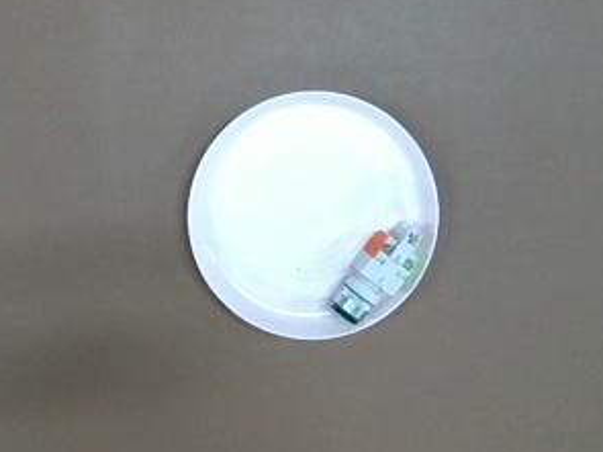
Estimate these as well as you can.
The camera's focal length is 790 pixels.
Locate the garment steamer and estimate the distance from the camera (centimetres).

not in frame

Is a white plate in the frame?

yes

Please report the distance between the lens and the spot at pixel (215,403). Answer in centimetres.

61.8

Tell me the distance from the viewpoint to the spot at pixel (411,152). Answer in centimetres.

59.7

